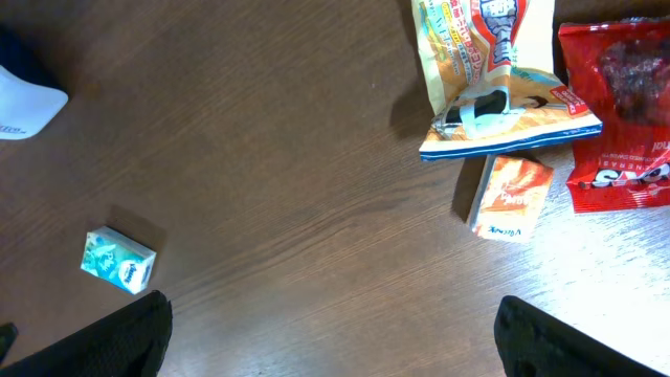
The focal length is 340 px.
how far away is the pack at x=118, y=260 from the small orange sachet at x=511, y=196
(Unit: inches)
16.5
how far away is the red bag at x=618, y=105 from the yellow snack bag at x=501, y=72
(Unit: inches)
4.0
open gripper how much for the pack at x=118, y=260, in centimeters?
5.7
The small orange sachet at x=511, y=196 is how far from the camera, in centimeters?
30.3
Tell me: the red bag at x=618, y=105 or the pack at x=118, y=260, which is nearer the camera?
red bag
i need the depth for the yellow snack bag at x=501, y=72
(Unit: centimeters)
25.6
